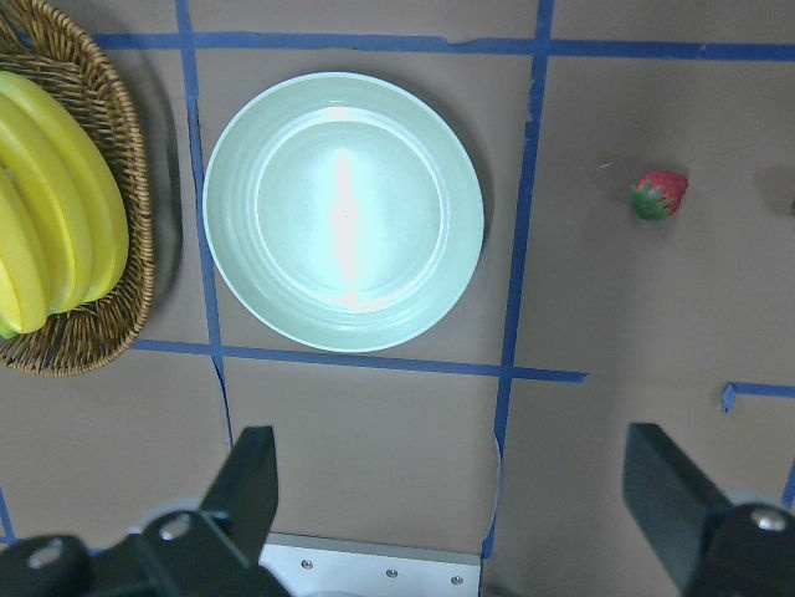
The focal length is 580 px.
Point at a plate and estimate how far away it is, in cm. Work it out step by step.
Pixel: (343, 202)
Endpoints: (343, 72), (343, 351)
Size in pixels = 351 - 72 = 279 px
True size: about 19.6 cm
Depth = focal length * true size / size in pixels = 580 * 19.6 / 279 = 40.7 cm
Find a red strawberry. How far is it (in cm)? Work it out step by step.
Pixel: (658, 193)
Endpoints: (632, 195), (682, 195)
Size in pixels = 682 - 632 = 50 px
True size: about 3.0 cm
Depth = focal length * true size / size in pixels = 580 * 3.0 / 50 = 34.8 cm
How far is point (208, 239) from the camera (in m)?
0.415
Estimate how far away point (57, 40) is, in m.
0.385
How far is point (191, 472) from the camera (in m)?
0.531
